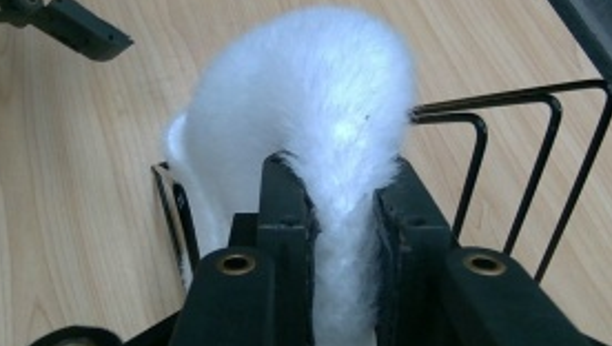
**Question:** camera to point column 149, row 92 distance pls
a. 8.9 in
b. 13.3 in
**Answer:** b.

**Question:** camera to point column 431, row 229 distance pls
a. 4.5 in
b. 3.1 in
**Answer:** b.

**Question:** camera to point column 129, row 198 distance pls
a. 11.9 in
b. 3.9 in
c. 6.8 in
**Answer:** a.

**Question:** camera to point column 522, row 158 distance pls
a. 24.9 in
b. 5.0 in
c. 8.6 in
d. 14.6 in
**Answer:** d.

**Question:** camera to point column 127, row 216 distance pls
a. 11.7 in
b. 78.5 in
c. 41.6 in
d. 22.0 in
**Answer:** a.

